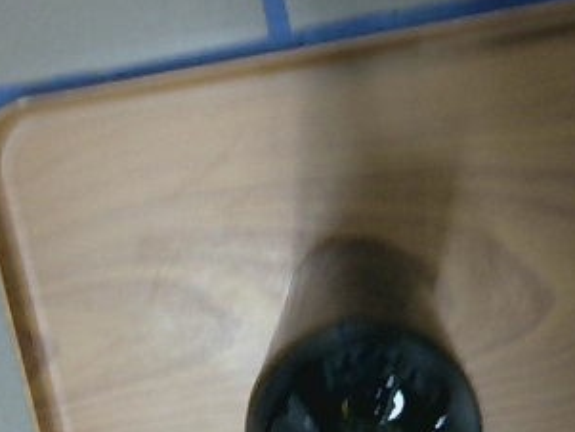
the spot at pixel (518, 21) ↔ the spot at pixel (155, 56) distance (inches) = 6.6
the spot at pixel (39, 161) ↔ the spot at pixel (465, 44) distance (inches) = 8.2
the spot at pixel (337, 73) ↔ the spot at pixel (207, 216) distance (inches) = 3.6
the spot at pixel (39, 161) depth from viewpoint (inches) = 16.9
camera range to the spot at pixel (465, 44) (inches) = 16.1
